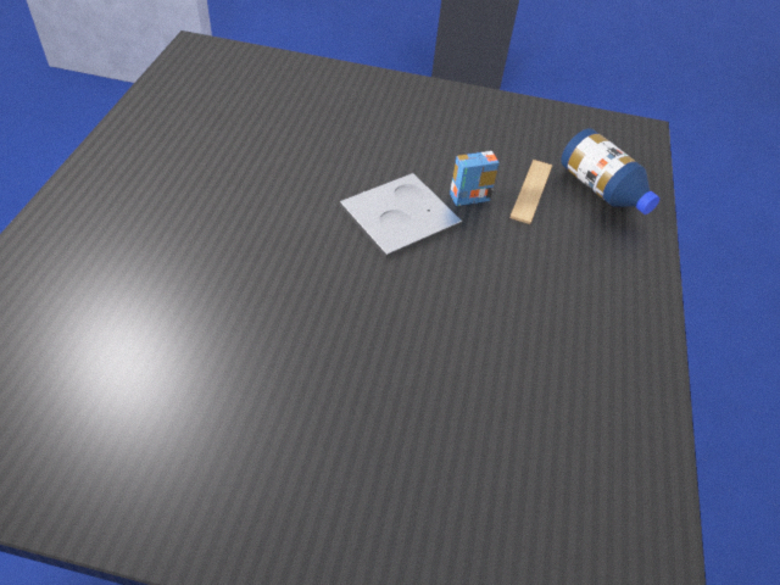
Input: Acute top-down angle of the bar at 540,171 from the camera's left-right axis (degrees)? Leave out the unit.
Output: 69
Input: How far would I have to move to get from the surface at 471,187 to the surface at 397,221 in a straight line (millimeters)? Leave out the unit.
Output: 115
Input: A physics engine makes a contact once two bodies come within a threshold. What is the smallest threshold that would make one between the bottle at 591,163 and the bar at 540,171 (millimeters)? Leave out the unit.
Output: 16
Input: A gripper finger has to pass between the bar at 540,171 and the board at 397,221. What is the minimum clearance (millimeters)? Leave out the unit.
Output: 75
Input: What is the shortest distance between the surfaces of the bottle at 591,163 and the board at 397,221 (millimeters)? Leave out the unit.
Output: 202
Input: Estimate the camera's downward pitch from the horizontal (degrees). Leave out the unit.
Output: 49
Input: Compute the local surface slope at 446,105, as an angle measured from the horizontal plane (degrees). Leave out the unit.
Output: 0
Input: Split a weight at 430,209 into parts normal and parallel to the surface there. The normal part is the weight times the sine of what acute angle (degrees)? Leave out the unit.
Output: 90
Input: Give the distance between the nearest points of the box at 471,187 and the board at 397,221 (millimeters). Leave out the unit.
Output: 19
